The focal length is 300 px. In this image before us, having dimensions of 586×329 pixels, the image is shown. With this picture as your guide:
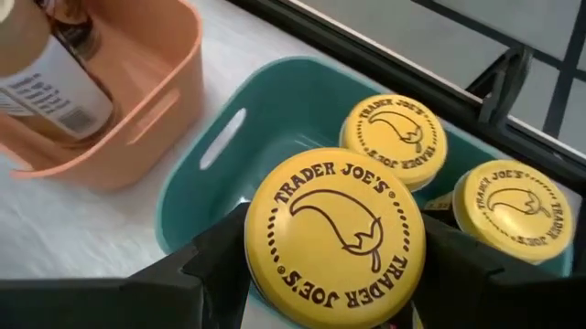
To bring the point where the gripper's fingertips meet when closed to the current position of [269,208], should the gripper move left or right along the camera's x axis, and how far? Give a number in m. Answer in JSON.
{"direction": "left", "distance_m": 0.017}

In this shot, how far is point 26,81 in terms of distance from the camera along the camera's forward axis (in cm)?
16.2

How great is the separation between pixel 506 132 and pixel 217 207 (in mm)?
254

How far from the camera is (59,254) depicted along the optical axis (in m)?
0.211

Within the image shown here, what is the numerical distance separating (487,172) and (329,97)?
4.20 inches

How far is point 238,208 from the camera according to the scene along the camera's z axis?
101 millimetres

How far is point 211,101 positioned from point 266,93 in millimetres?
90

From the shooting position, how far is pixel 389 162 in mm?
134

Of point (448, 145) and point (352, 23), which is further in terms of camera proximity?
point (352, 23)

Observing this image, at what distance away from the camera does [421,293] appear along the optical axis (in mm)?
84

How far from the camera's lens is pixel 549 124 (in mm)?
1327

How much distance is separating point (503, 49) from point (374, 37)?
665 mm

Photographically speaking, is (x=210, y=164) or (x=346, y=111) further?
(x=346, y=111)

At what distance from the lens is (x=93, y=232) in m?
0.219

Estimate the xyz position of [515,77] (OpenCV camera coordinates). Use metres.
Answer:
(0.191, -0.078, 0.255)

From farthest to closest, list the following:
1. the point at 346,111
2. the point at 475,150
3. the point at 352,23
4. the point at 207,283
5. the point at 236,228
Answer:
1. the point at 352,23
2. the point at 346,111
3. the point at 475,150
4. the point at 236,228
5. the point at 207,283

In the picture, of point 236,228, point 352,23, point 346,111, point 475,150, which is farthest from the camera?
point 352,23

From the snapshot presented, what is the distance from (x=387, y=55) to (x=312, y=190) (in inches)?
9.90

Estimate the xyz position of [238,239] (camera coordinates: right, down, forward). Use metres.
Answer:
(-0.016, 0.020, 0.082)

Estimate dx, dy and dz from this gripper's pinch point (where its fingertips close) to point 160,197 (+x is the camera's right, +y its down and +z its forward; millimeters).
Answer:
(-79, -2, 41)

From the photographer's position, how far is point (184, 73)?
18.8cm

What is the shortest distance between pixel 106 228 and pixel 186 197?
0.096 metres

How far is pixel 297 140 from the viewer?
248mm

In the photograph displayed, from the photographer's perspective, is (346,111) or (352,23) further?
(352,23)

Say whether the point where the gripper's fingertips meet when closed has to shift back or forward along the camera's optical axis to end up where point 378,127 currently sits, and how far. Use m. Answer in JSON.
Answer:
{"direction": "forward", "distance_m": 0.031}

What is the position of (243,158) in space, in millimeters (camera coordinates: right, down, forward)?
(-40, -6, 224)

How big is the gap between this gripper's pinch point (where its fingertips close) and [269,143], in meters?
0.141
